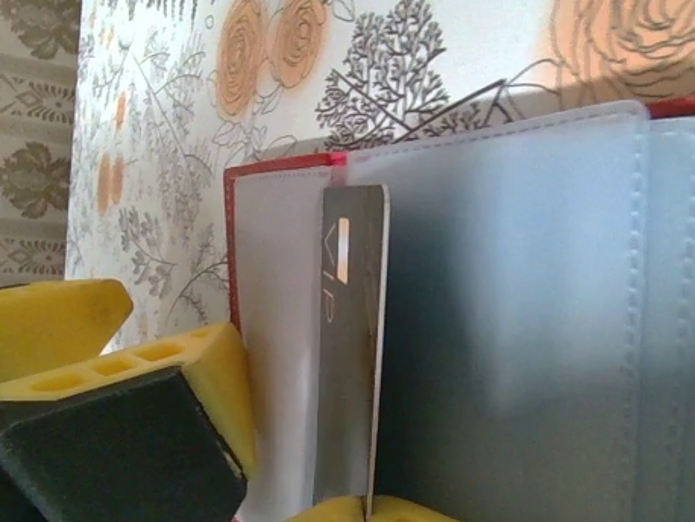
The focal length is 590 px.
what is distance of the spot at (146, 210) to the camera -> ~11.1 inches.
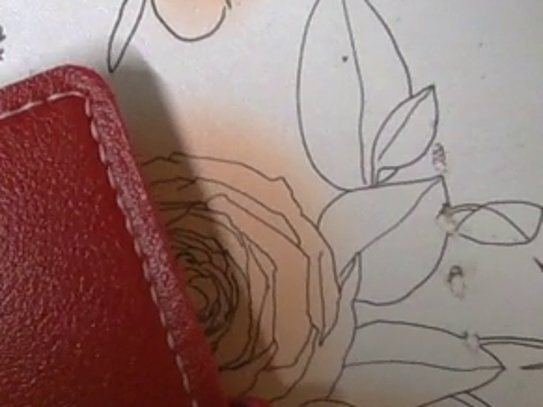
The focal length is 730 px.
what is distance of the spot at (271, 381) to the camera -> ~3.7 inches.
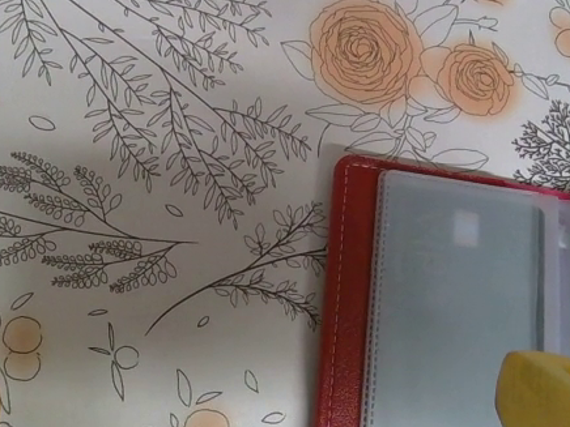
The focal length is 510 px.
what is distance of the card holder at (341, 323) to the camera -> ~6.0 inches.
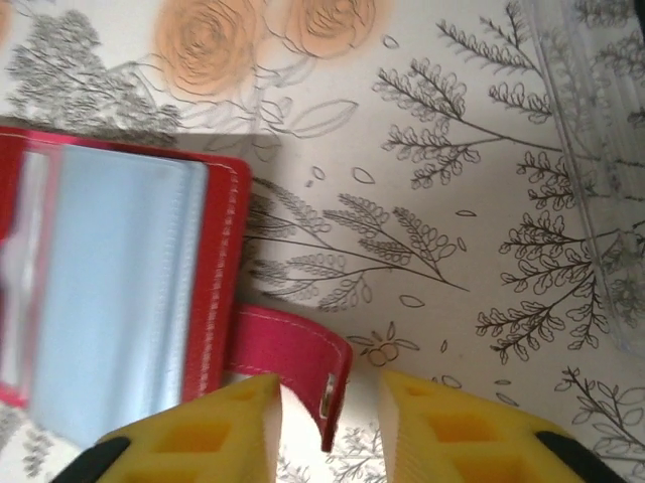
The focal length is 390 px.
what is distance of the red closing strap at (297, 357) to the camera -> ~4.4 inches.
